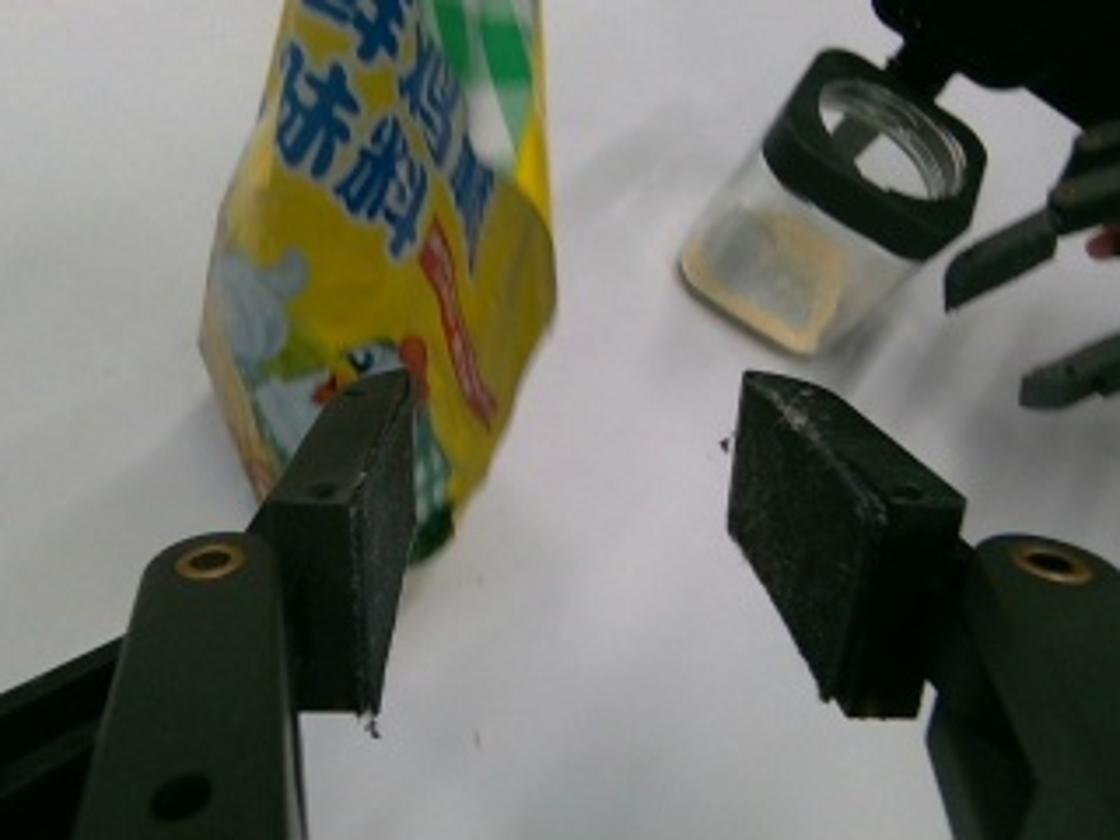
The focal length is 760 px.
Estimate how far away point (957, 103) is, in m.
0.445
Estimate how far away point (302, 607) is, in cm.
7.6
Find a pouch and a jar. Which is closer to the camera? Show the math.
Pouch: pixel (369, 264), depth ≈ 15.2 cm
Jar: pixel (827, 211), depth ≈ 25.6 cm
Comparison: 15.2 < 25.6
Closer: pouch
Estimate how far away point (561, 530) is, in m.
0.252
